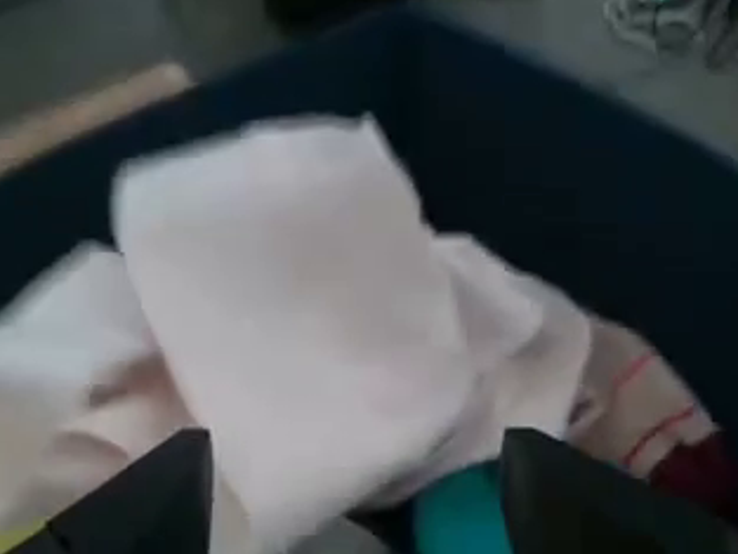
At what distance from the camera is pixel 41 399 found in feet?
0.585

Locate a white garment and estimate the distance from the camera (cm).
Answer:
(279, 319), 18.2 cm

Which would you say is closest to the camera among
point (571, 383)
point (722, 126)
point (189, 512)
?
point (189, 512)

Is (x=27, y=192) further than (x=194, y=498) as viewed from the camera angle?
Yes

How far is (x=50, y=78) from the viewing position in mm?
1932

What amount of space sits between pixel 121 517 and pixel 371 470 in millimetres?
104

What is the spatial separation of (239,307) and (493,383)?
0.232 ft

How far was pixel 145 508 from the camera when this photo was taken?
0.241ft

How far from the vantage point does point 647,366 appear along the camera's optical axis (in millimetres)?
265

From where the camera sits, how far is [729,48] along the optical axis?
6.288ft

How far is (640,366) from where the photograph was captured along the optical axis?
265 mm

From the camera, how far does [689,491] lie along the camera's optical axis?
24.9 cm

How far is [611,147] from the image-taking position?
0.248m

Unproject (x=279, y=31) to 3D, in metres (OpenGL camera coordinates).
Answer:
(-0.239, 0.638, -2.025)

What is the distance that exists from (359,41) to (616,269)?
117 mm

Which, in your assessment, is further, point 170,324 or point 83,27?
point 83,27

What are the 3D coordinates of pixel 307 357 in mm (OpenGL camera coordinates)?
(-15, -19, -181)

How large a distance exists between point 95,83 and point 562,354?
1.920 m
